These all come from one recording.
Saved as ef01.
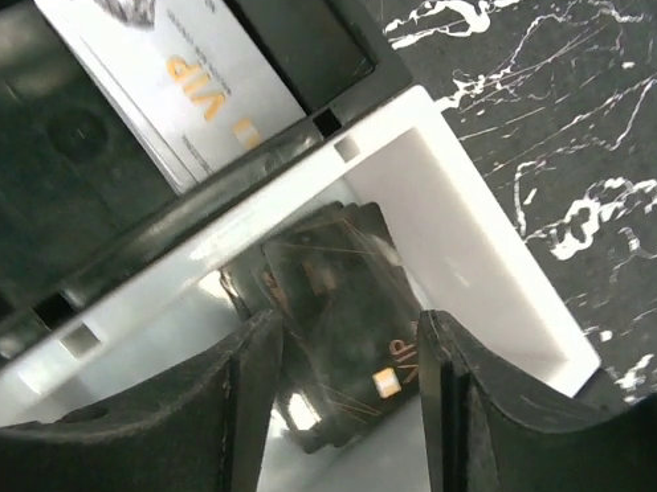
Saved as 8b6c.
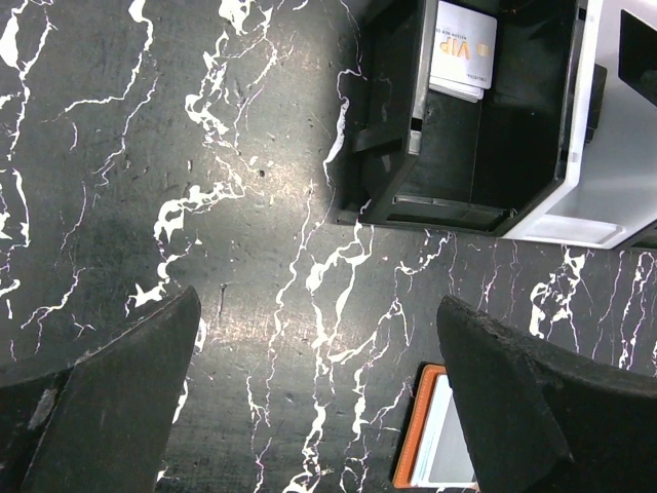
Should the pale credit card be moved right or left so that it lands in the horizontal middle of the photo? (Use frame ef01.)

Right.

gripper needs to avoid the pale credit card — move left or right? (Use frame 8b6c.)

Left.

